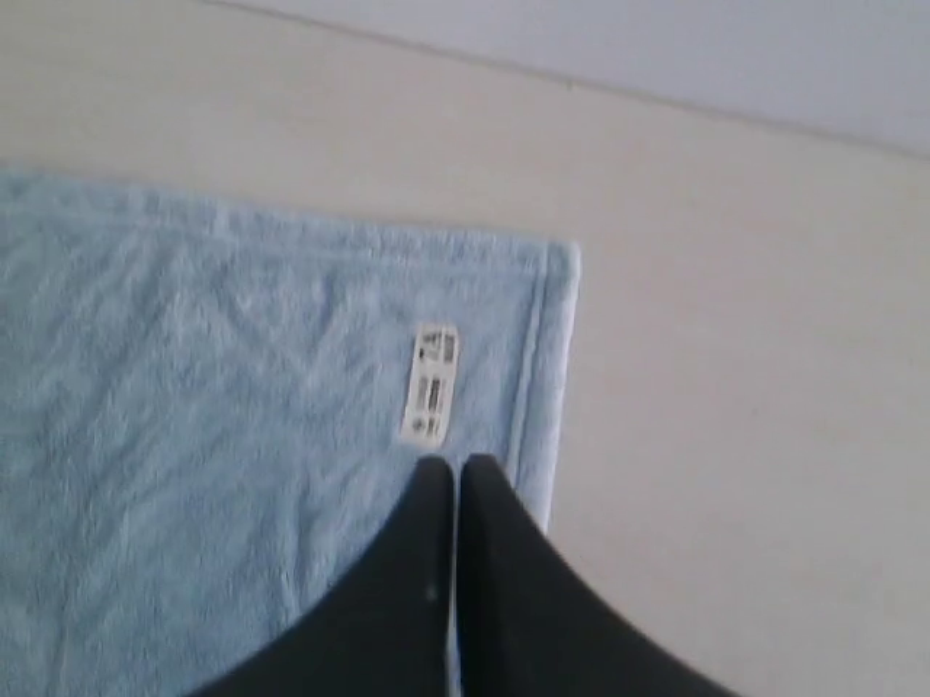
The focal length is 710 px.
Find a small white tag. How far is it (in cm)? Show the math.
Pixel: (425, 427)
Endpoints: (421, 445), (441, 325)
Span in pixels = √((441 - 421)² + (445 - 325)²) = 122 px
Actual span ≈ 5.8 cm
Distance from the camera = focal length · actual span / span in pixels = 710 · 5.8 / 122 = 33.8 cm
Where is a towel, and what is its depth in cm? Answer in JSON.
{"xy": [208, 362], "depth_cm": 33.3}
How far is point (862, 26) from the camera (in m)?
0.290
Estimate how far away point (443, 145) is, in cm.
36.9
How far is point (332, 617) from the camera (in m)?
0.071
